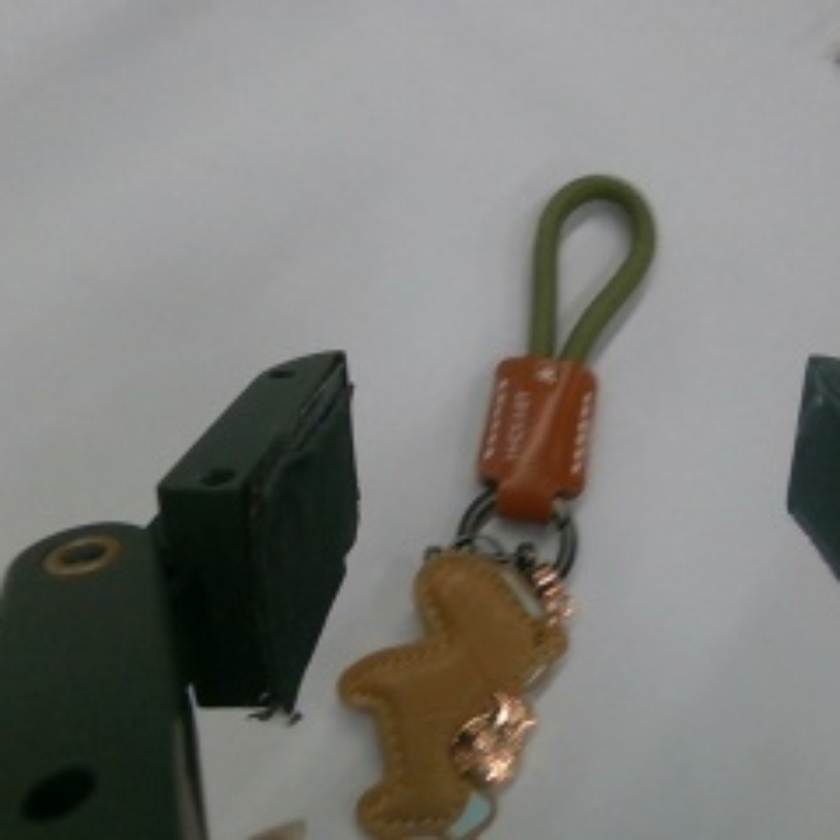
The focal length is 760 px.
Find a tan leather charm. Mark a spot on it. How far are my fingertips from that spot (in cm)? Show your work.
Where the fingertips would meet: pixel (562, 387), depth ≈ 10.8 cm
Tan leather charm: pixel (439, 687), depth ≈ 15.5 cm
Ahead = object depth − fingertip depth = 15.5 − 10.8 = 4.7 cm
Right of the fingertips ≈ -2.3 cm
Down from the fingertips ≈ 5.9 cm
Total distance = √(ahead² + right² + down²) = √(4.7² + (-2.3)² + 5.9²) = 7.9 cm
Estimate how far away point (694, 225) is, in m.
0.227
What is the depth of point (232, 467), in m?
0.077
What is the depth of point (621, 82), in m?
0.244
